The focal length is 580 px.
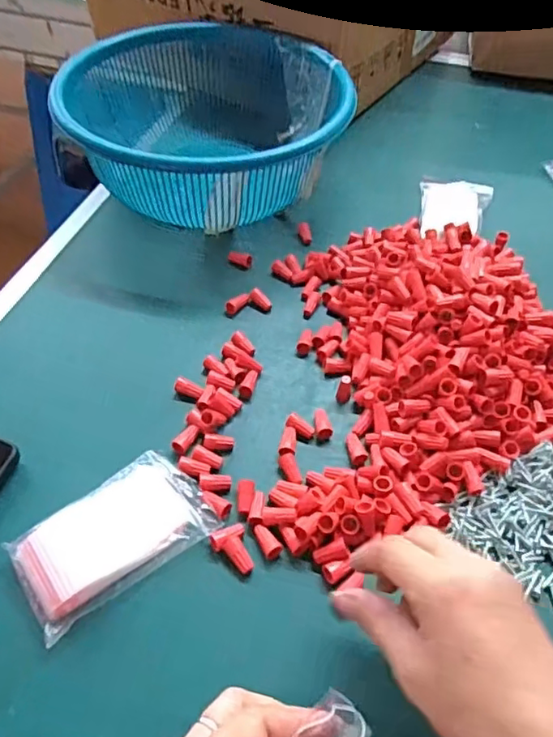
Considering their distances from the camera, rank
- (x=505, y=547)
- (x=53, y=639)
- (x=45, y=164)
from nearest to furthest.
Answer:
(x=53, y=639) < (x=505, y=547) < (x=45, y=164)

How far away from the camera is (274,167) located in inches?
21.72

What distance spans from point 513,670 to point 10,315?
1.470 ft

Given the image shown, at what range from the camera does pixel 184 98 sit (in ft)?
2.260

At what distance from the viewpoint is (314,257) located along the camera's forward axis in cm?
53.8

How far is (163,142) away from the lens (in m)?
0.667

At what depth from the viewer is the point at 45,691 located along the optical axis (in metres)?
0.318

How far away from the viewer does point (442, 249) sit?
53.7cm

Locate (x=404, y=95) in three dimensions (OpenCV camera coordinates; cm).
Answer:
(17.4, -37.2, 78.9)

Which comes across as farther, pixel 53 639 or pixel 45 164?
pixel 45 164

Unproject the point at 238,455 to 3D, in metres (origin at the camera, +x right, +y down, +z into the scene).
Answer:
(-0.027, 0.063, 0.420)

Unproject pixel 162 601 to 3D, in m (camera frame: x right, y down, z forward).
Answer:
(-0.069, 0.140, 0.350)

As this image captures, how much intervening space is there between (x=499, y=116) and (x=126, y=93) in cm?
48.9

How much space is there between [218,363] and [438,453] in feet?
0.591

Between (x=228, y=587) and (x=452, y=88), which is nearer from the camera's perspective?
(x=228, y=587)

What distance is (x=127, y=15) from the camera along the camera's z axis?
2.462 feet

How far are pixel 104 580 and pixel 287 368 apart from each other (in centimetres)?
20.9

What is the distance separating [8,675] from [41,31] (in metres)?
1.075

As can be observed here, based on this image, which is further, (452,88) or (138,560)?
(452,88)

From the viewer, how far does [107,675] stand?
324mm

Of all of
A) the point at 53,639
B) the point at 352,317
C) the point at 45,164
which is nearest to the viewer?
the point at 53,639

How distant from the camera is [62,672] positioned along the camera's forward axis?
0.323 m

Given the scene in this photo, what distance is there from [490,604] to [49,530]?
259mm
